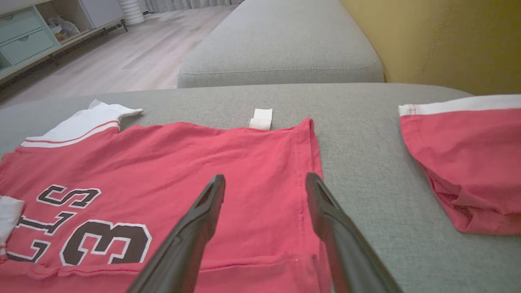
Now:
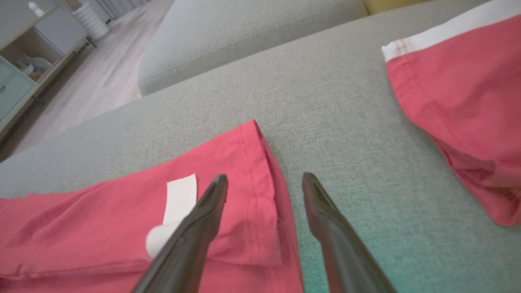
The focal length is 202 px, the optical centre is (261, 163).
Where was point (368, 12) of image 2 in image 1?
[385, 80]
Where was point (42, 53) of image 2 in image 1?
[75, 19]
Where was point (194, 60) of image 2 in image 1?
[237, 72]
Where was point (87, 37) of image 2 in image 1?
[122, 19]
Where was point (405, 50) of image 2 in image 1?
[414, 112]
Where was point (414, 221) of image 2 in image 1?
[405, 217]
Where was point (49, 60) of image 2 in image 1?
[79, 28]
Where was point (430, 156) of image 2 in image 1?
[420, 182]
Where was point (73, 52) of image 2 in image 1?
[104, 29]
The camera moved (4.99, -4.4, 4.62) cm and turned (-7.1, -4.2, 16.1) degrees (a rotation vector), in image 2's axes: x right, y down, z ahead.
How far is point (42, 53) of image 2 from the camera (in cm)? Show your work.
In image 1: (75, 19)
Lens distortion: too large to triangulate
Estimated depth ≈ 187.5 cm
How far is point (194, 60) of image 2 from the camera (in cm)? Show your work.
In image 1: (237, 72)
Lens distortion: small
Corrected for the turn = (237, 72) rotated by (7.1, 4.2, -16.1) degrees = (222, 50)
Shift in x = 222 - 194 = 28 px
Pixels from centre = 222 - 261 = -39 px
Depth = (focal length · move right - pixels from centre · move ahead) / shift = (202 · 4.99 - (-39) · 4.62) / 28 = (1007.98 - (-180.18)) / 28 = 1188.16 / 28 = 42.4 cm
